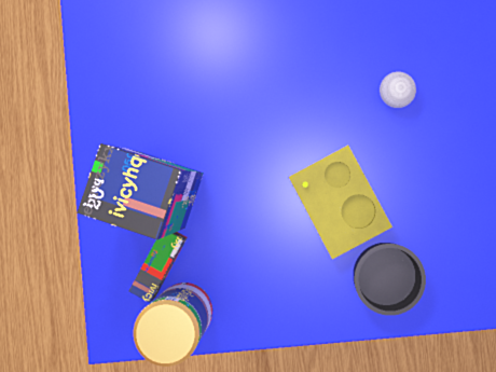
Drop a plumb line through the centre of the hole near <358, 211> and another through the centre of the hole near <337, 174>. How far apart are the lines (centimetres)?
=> 5
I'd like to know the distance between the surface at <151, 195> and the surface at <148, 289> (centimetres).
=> 17
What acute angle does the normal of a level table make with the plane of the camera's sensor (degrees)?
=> 86
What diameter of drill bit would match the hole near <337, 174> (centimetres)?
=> 3
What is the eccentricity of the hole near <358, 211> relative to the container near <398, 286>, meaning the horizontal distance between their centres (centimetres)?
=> 8
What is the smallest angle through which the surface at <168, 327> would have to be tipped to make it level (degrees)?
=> 0
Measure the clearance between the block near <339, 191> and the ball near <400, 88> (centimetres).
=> 7
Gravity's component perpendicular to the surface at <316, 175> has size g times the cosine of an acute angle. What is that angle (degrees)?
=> 0
